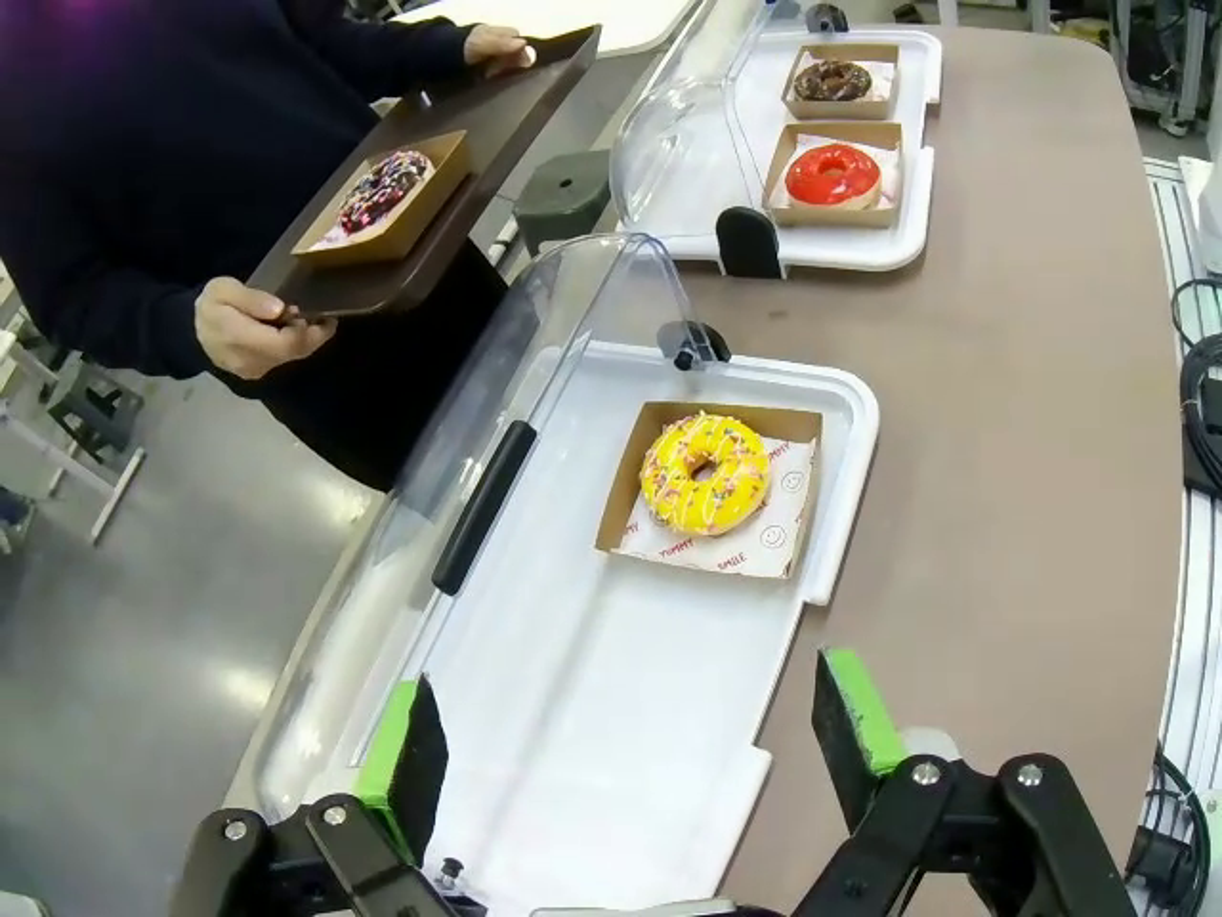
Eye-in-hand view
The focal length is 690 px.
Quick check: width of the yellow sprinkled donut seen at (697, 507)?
around 9.3 cm
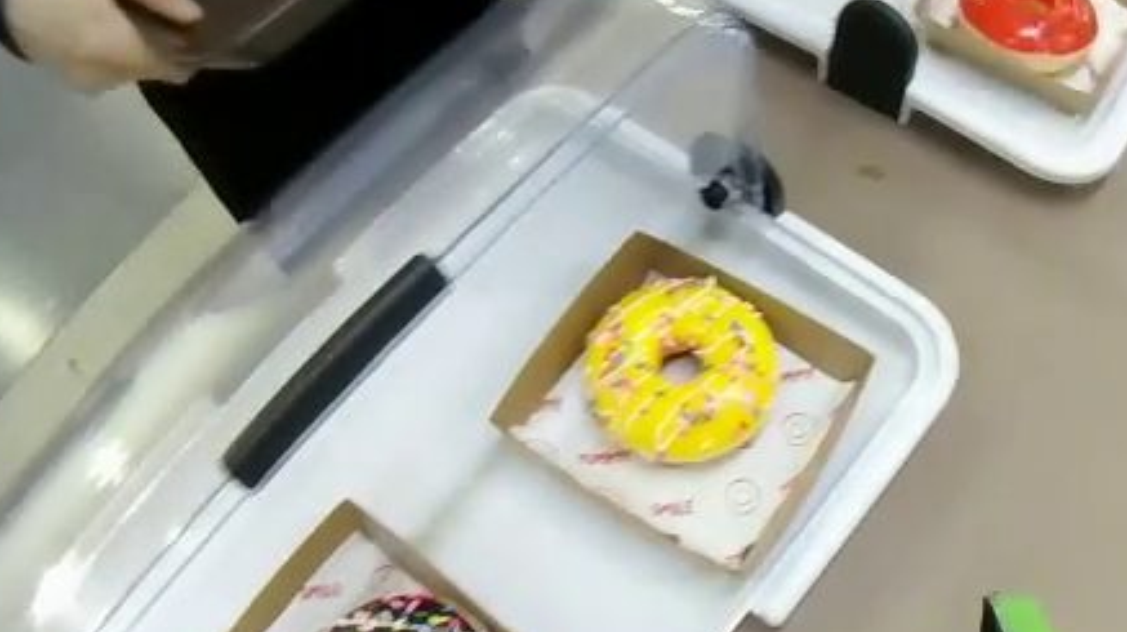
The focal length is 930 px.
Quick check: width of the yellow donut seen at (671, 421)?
around 9.0 cm
